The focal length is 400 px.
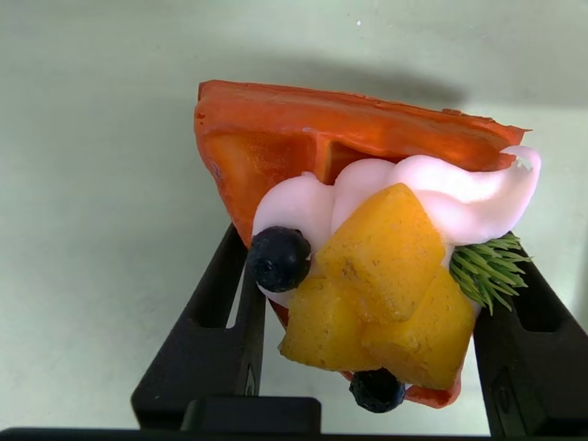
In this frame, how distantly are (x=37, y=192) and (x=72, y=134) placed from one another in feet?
0.078

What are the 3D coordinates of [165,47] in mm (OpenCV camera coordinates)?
(-40, -54, 127)

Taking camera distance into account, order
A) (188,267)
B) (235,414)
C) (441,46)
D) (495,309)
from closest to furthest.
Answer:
(235,414), (495,309), (441,46), (188,267)

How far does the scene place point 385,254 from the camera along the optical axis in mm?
76

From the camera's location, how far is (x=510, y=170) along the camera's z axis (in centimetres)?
8.4

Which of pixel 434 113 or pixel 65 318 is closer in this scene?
pixel 434 113

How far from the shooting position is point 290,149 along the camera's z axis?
94 mm

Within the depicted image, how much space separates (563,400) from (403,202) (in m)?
0.045

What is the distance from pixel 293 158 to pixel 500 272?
0.053 metres

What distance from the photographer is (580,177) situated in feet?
0.433

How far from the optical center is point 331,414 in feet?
0.518

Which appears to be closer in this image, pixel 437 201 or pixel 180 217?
pixel 437 201

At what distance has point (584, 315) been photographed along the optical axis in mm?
145

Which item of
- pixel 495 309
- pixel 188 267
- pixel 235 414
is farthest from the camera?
pixel 188 267

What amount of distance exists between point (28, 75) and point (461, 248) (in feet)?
0.451

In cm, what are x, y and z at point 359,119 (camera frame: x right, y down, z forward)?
(1.6, -2.4, 9.3)

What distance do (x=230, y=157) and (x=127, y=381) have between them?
108mm

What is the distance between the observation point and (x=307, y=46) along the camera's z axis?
125mm

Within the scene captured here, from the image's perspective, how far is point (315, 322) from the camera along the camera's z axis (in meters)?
0.083

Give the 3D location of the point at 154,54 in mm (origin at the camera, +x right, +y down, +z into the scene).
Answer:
(-43, -52, 127)

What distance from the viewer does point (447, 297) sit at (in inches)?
3.19

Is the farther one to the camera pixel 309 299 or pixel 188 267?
pixel 188 267

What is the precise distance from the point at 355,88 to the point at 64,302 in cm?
12.7
